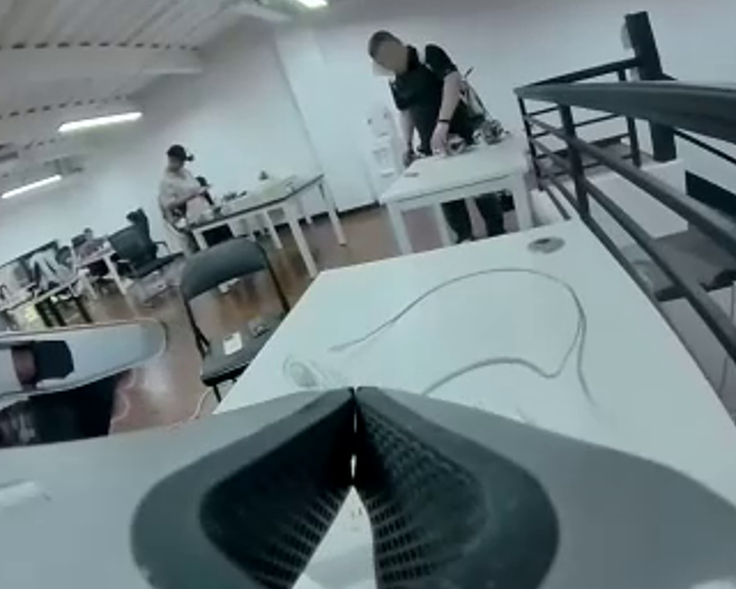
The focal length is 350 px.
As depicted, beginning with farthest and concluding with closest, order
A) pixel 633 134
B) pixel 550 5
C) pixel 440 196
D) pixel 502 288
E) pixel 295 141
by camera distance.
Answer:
pixel 295 141
pixel 550 5
pixel 633 134
pixel 440 196
pixel 502 288

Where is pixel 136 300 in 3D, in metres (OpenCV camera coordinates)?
(-3.071, 0.184, 4.170)

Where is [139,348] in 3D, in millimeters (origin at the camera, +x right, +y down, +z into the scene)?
(-127, 35, 176)

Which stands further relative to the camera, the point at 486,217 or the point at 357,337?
the point at 486,217

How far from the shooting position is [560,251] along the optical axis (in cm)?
55.8

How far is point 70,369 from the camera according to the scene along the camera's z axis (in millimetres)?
149

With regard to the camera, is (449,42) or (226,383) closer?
(226,383)

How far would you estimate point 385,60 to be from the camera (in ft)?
5.344

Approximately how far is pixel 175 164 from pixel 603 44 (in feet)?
14.111

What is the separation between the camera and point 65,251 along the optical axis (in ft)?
9.478

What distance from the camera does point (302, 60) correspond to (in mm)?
3339

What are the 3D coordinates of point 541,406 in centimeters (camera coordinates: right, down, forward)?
(17.4, 11.8, 33.5)

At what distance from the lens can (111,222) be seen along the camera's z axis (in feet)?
15.926

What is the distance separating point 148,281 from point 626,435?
4.815 m

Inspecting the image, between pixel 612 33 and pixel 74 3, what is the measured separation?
4769 millimetres

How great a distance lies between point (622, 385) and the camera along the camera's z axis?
310mm

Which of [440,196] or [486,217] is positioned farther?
[486,217]

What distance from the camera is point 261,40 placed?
3302mm

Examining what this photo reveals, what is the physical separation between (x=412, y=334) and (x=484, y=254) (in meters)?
0.246

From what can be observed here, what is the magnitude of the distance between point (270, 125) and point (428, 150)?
2797mm

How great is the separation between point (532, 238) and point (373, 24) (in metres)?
3.622

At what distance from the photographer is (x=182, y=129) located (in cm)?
409.6

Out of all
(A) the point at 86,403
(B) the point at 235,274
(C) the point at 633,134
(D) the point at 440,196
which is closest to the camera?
(A) the point at 86,403
